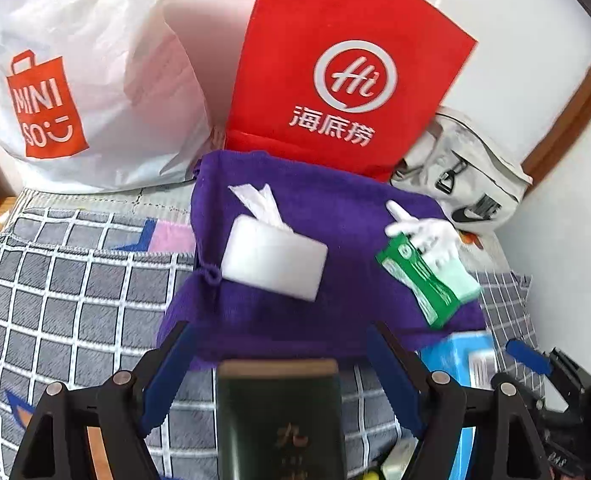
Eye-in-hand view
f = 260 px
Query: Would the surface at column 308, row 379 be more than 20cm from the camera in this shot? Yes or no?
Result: No
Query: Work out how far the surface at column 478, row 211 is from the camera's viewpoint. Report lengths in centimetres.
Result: It's about 37.5cm away.
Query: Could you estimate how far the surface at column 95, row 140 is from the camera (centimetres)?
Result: Maybe 15.0cm.
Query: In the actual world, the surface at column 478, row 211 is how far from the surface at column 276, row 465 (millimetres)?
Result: Looks like 463mm.
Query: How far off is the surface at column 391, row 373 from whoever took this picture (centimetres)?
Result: Roughly 8.2cm from the viewpoint.
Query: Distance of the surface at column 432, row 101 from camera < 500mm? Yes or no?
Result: Yes
